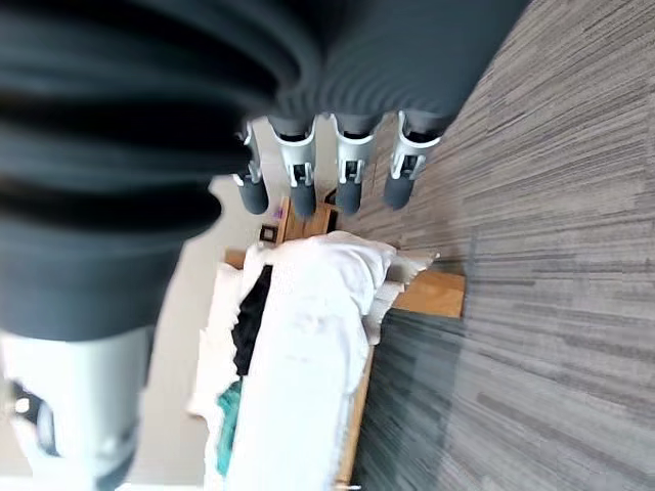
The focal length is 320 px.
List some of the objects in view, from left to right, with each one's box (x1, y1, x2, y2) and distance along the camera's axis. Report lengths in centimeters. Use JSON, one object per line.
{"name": "teal cloth", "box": [217, 378, 242, 478], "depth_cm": 95.5}
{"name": "white cloth", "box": [225, 232, 395, 491], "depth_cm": 80.4}
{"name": "black cloth", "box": [231, 265, 272, 376], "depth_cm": 88.5}

